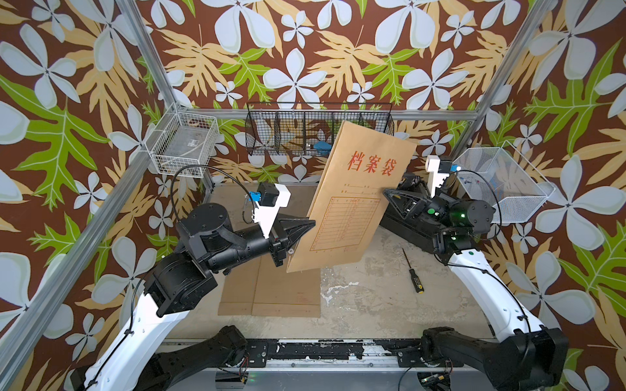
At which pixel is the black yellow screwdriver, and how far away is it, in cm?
(417, 283), 88.0 cm
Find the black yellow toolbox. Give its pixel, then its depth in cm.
(416, 230), 92.1 cm
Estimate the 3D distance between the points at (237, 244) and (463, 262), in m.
0.469
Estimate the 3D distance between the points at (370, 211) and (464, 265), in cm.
22.6
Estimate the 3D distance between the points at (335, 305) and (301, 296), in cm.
12.7
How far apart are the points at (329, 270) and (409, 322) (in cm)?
32.5
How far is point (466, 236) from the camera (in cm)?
51.1
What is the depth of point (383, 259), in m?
0.970
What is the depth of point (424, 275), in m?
0.921
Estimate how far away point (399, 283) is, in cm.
92.2
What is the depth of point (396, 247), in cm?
100.6
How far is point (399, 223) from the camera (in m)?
0.952
